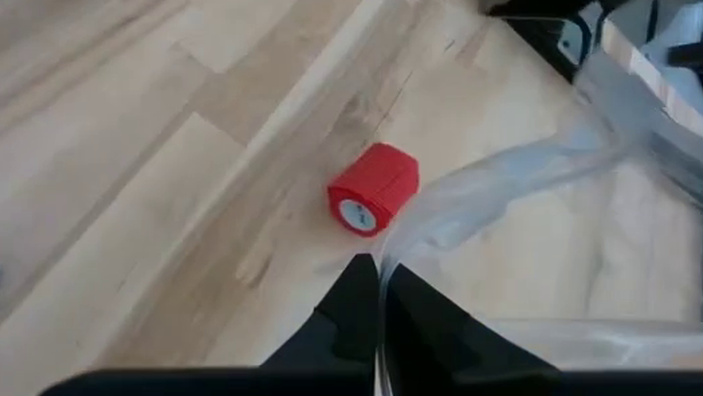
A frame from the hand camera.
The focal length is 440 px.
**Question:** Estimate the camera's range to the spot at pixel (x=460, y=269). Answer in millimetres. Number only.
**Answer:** 377

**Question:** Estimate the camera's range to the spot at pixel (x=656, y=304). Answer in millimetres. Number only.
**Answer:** 490

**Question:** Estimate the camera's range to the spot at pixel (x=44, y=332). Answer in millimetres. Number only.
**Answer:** 228

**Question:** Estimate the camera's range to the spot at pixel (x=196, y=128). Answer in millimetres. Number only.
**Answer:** 302

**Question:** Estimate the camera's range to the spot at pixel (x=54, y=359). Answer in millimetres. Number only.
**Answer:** 226

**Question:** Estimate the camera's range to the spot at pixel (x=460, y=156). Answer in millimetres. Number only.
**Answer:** 416

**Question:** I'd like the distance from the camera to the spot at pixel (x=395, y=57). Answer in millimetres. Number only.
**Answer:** 415

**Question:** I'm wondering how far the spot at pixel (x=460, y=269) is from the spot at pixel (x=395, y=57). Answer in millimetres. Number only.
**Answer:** 206

